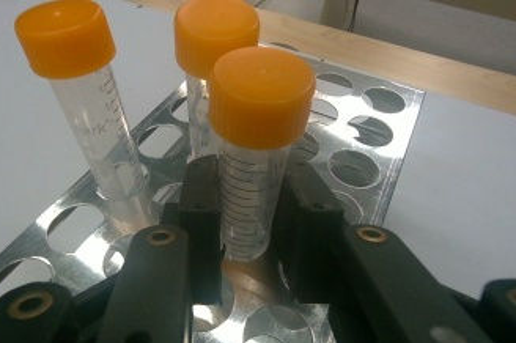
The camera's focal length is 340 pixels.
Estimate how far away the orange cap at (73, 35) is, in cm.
7.9
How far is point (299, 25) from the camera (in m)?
0.382
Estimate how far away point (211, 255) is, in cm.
7.8
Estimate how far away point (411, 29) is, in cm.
167.1
